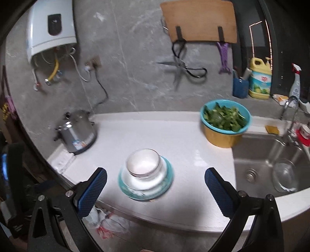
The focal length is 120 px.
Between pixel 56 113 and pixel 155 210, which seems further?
pixel 56 113

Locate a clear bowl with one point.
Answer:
[284, 175]

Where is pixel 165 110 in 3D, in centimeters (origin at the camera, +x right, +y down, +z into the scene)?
(6.5, -15.3, 73.5)

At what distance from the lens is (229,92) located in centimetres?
53.1

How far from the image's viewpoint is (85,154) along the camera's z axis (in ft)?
2.068

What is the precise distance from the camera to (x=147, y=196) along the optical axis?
356mm

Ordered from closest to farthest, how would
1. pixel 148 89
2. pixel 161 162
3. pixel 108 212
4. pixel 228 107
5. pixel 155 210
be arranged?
pixel 155 210, pixel 161 162, pixel 228 107, pixel 148 89, pixel 108 212

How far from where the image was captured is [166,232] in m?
0.838

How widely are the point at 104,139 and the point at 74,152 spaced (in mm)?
224

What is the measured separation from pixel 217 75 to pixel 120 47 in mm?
578

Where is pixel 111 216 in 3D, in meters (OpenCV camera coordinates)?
(-0.474, 0.889, 1.003)

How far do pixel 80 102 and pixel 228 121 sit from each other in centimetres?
102.6

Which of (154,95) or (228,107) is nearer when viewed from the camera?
(228,107)

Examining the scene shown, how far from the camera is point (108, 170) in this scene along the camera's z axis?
0.512 m

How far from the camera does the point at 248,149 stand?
573 millimetres

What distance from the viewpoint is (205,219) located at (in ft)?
0.896

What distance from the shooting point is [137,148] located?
0.605 metres

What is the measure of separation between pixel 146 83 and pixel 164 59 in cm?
18.6
